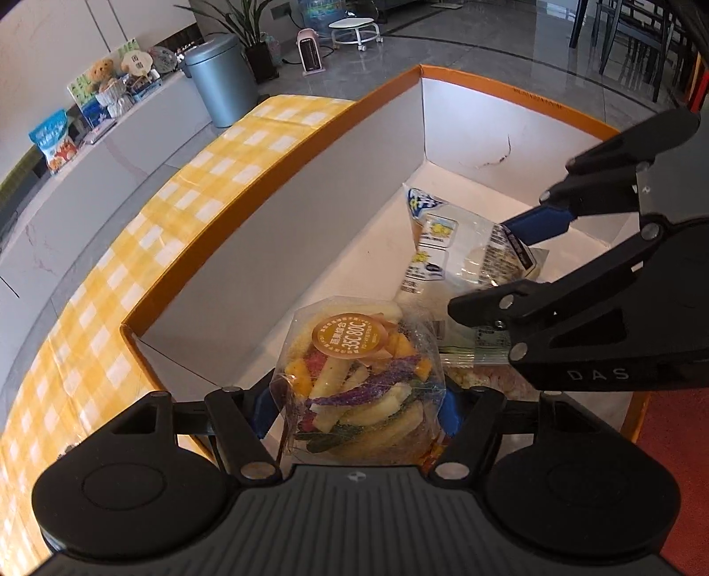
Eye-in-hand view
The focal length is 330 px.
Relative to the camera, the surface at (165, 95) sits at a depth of 1.02 meters.
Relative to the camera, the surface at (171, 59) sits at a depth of 1.06 meters.
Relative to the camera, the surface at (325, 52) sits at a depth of 1.52 meters.
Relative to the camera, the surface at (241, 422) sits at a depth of 0.08 meters.
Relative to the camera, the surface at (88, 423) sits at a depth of 0.21 meters.
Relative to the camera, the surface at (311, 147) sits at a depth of 0.19 meters.
